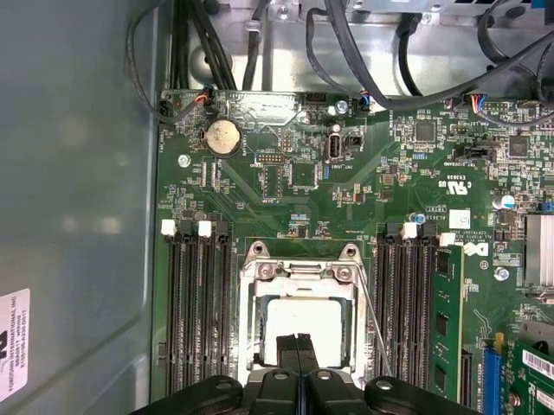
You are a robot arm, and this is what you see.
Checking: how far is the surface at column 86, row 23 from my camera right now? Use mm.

around 132 mm

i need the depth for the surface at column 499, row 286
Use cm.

around 20.7 cm

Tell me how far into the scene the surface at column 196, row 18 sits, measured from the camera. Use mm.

around 216 mm

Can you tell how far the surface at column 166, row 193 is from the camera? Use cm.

around 20.8 cm

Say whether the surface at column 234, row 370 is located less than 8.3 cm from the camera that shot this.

no

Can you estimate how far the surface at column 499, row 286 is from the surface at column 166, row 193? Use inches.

around 8.3 in

